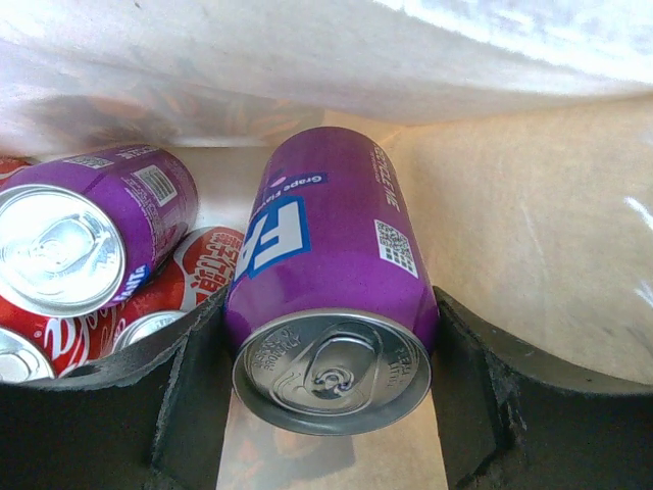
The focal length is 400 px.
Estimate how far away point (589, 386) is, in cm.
6.2
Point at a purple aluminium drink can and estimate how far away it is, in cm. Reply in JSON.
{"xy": [332, 308], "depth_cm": 9.4}
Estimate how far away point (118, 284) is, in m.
0.159
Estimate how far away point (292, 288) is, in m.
0.098
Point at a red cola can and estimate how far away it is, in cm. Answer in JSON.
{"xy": [200, 265], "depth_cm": 19.5}
